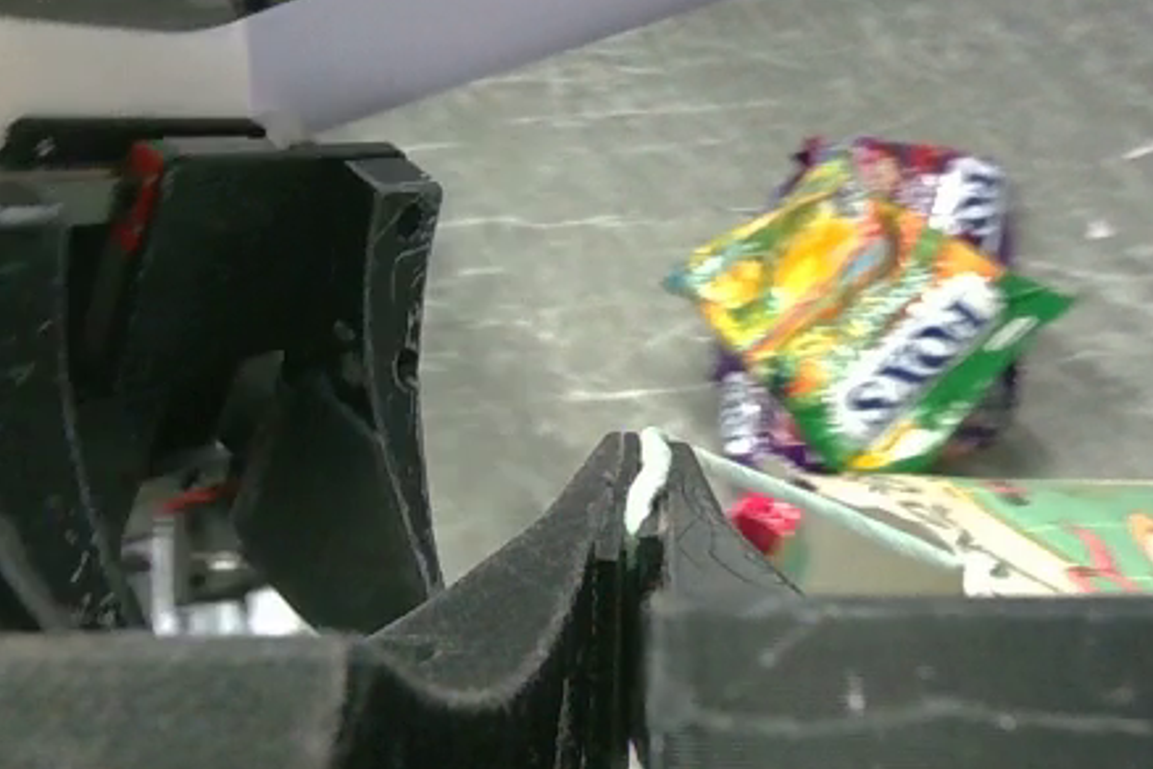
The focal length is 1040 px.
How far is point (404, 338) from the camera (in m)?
0.212
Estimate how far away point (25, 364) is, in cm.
15.6
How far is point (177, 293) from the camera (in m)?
0.185
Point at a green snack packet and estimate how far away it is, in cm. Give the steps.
Position in the image: (875, 377)
Edges: (804, 438), (1026, 277)
Apparent size = √((1026 − 804)² + (438 − 277)²) = 274 px
True size ≈ 12.9 cm
Depth = focal length × true size / apparent size = 1040 × 12.9 / 274 = 49.0 cm
